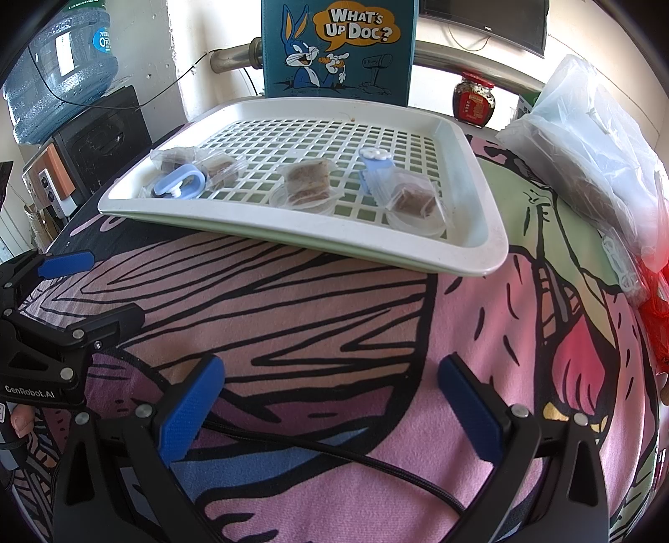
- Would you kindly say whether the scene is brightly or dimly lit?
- It is brightly lit.
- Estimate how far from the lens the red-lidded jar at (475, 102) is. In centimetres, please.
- The depth is 31.8 cm.
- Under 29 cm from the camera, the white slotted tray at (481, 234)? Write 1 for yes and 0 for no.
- 1
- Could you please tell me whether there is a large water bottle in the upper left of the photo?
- Yes, there is.
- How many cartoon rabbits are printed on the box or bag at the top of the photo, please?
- One rabbit.
